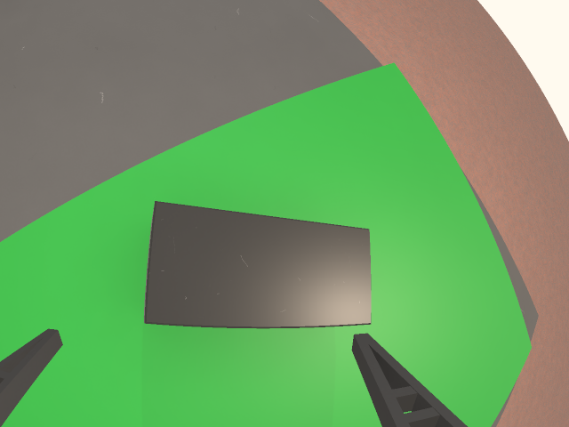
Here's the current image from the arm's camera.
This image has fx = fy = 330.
- straight-line distance the spot at (259, 362) to the block @ (254, 270): 5 cm
- Euclidean distance the spot at (214, 353) to the spot at (278, 423): 5 cm
- dist the spot at (301, 152) to the spot at (104, 98): 11 cm
